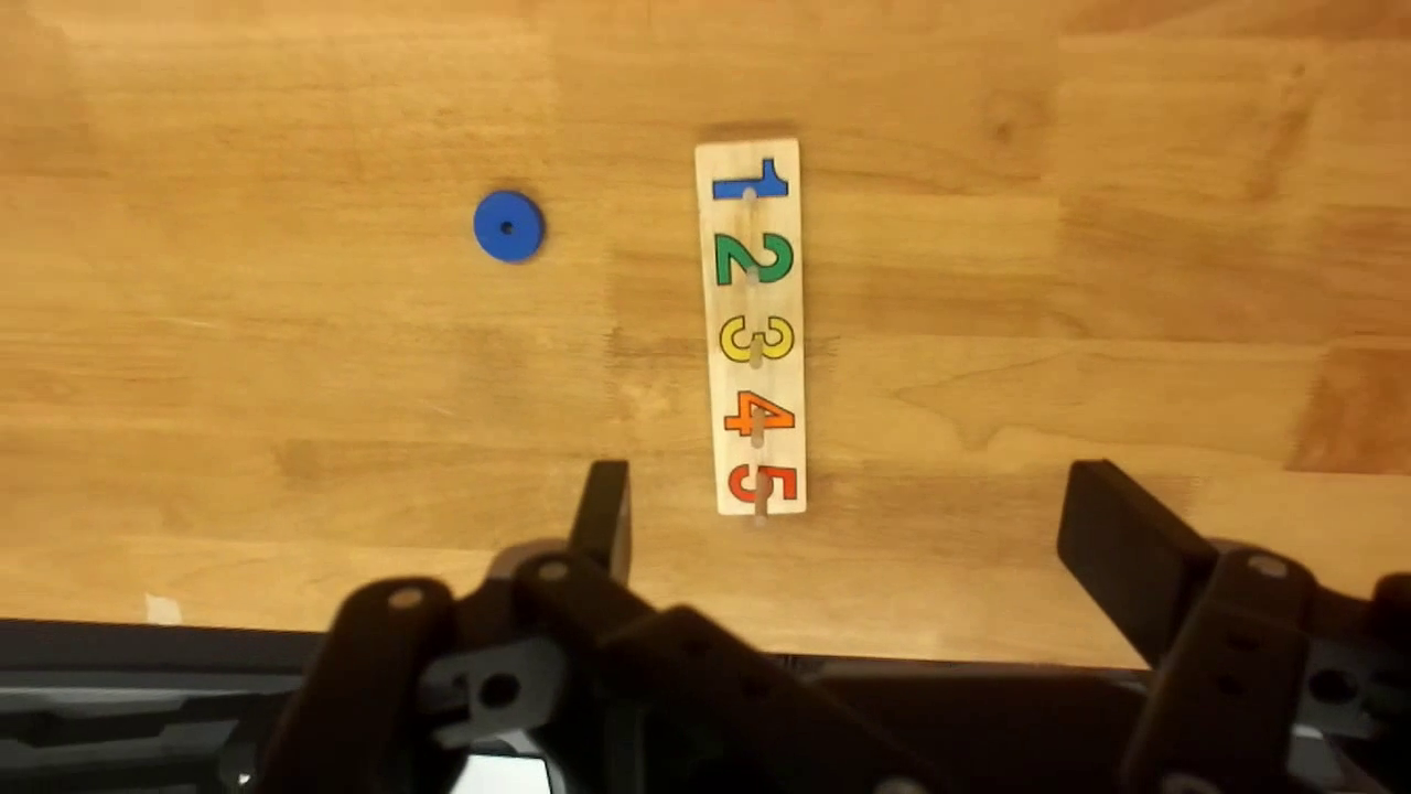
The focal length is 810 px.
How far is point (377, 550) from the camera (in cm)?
53.4
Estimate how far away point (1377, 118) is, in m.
0.400
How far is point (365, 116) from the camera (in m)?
0.435
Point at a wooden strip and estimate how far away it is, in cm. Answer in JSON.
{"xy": [746, 172], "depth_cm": 42.5}
